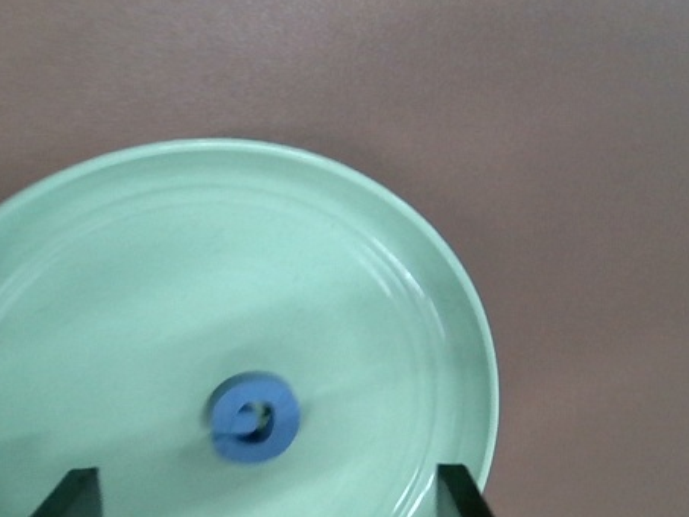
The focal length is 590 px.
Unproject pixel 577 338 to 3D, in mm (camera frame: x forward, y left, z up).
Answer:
(252, -97, -34)

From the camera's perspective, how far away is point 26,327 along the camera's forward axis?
0.171m

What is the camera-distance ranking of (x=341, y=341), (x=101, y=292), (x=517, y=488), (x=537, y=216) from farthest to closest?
(x=517, y=488), (x=537, y=216), (x=341, y=341), (x=101, y=292)

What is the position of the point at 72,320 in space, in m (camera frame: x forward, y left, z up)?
(0.176, 0.084, -0.019)

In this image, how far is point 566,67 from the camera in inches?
8.78

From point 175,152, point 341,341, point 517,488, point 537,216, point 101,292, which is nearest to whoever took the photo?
point 175,152

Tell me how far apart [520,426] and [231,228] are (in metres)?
0.151

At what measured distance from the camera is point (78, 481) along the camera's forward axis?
0.134 meters

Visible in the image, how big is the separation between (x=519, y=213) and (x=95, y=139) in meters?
0.154

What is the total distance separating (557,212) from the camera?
0.235 metres

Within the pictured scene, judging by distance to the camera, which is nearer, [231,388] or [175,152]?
[175,152]

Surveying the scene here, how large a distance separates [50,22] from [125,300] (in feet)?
0.276

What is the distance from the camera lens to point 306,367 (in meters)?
0.207

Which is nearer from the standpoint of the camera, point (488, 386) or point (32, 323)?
point (32, 323)

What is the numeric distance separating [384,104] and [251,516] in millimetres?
154

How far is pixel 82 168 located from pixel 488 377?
14.8 centimetres

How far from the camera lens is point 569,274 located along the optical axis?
9.58 inches

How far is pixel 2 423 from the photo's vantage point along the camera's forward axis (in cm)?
17.4

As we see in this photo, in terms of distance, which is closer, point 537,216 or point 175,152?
point 175,152

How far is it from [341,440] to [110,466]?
8.1 cm

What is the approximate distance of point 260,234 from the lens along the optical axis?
191 millimetres

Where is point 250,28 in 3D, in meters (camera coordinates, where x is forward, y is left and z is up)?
(0.182, 0.030, 0.072)

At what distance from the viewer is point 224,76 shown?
182 mm
